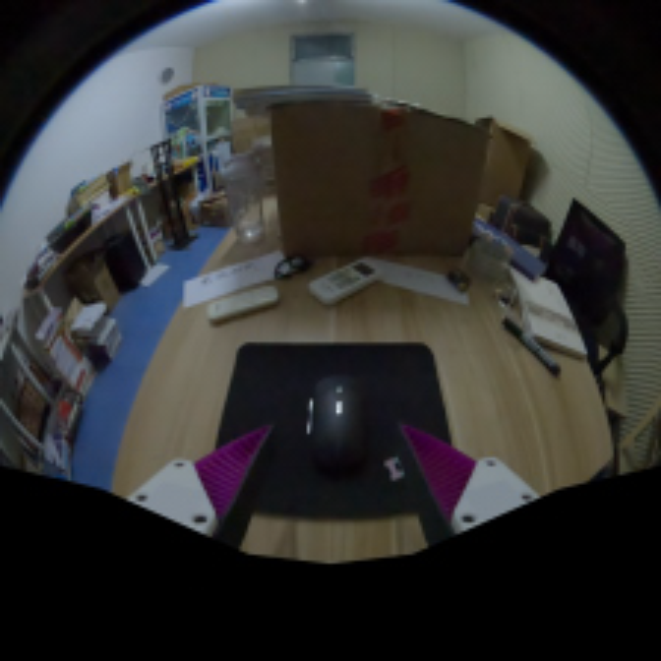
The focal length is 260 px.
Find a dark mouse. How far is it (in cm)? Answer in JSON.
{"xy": [337, 426], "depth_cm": 22.2}
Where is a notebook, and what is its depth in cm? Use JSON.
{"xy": [547, 314], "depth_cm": 36.9}
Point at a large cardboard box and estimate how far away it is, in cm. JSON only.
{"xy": [352, 181], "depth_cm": 38.7}
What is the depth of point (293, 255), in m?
0.49
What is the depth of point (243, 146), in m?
2.37
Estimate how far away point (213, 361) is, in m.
0.33
